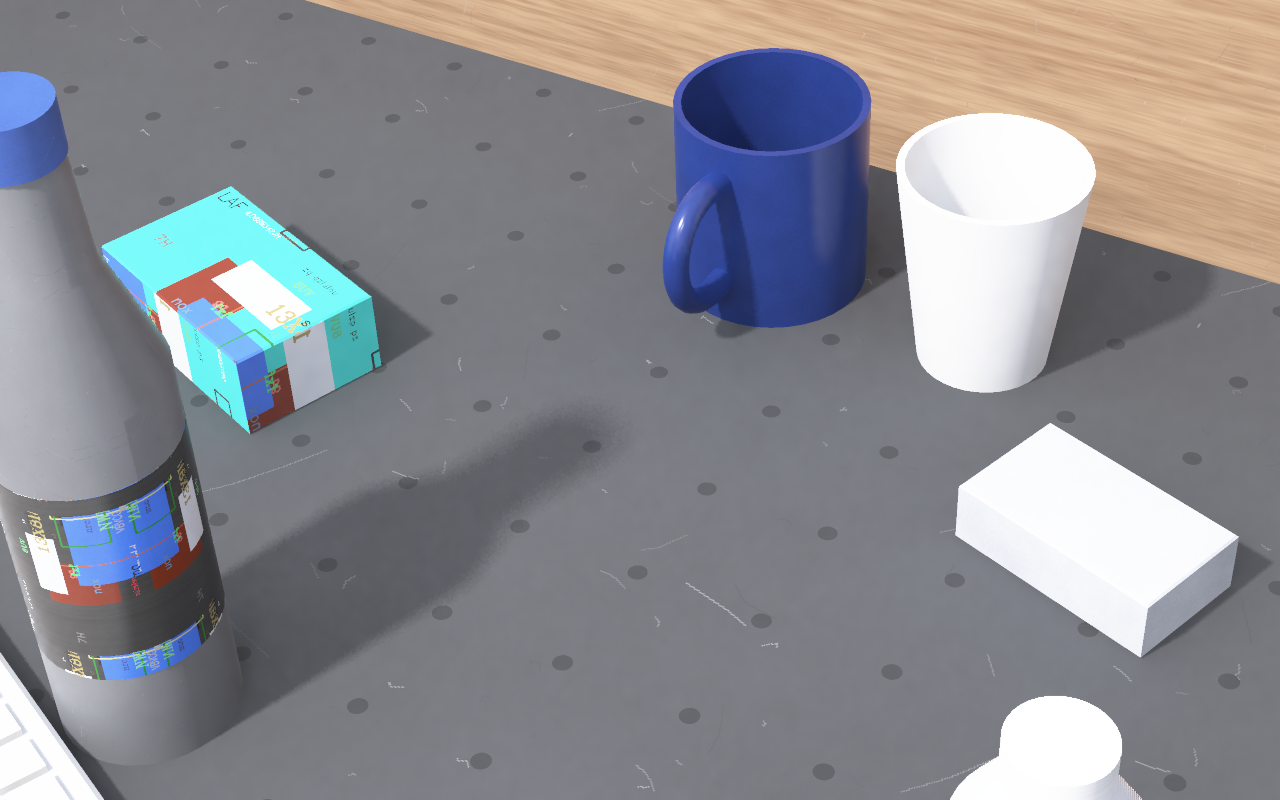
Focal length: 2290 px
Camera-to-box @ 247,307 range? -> It's about 33.7 inches away.
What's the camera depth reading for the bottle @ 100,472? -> Its depth is about 25.7 inches.
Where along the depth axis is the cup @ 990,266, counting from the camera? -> Around 31.8 inches.
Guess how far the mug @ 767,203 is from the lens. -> About 33.5 inches from the camera.
